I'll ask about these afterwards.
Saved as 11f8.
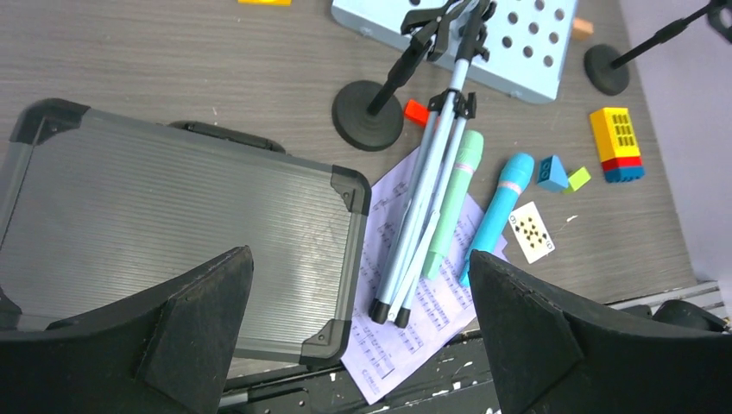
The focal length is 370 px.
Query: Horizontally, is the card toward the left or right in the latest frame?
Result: right
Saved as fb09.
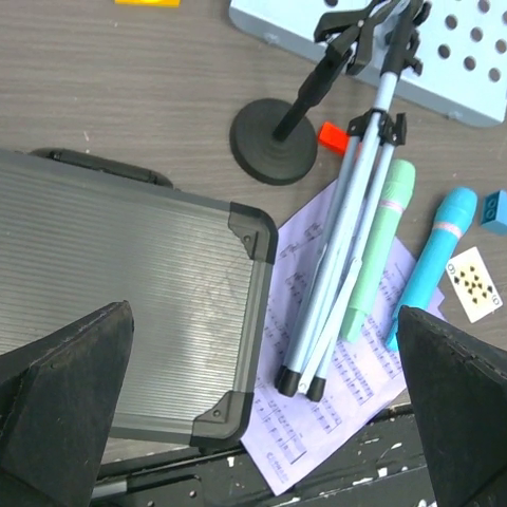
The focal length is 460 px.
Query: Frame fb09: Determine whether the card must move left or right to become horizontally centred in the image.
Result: left
